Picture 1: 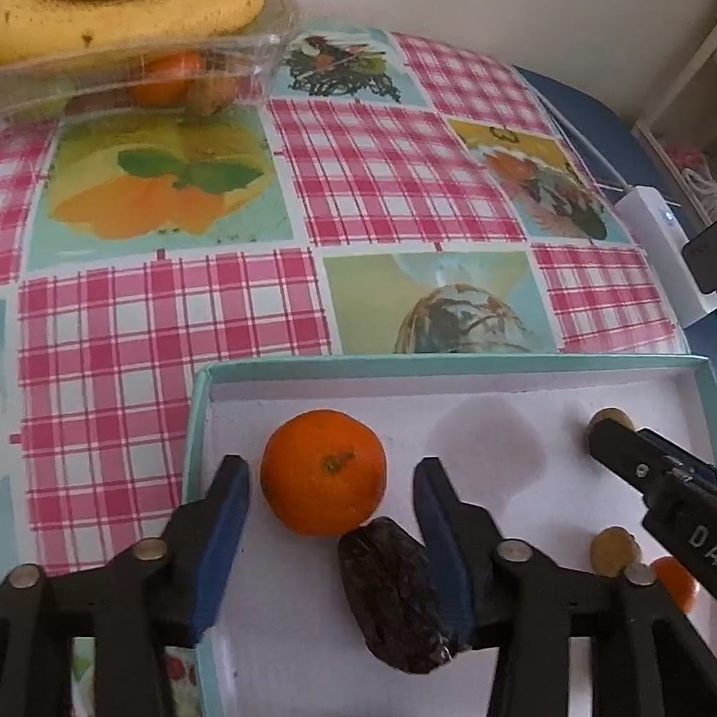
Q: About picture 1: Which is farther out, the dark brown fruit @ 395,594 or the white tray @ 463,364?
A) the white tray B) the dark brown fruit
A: A) the white tray
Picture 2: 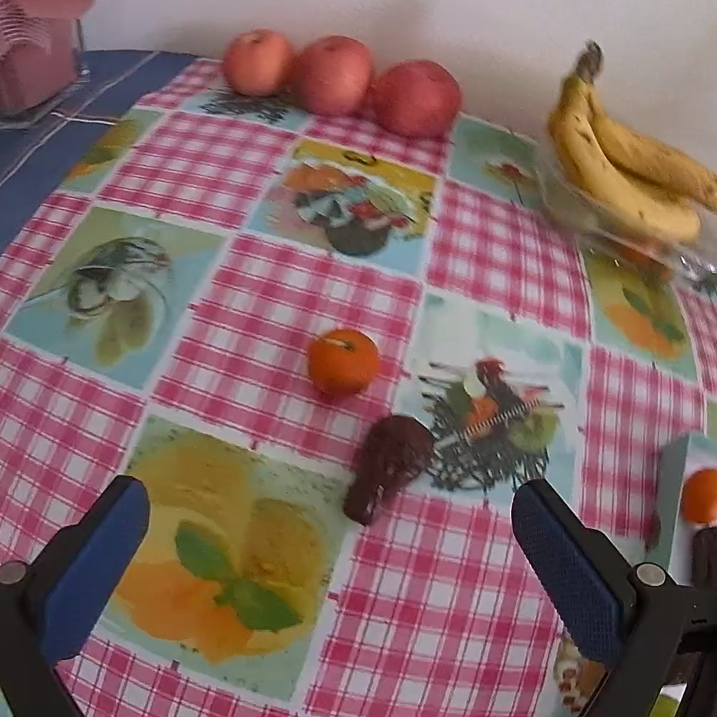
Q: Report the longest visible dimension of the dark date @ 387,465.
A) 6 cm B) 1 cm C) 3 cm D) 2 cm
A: A) 6 cm
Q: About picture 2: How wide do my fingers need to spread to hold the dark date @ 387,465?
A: 3 cm
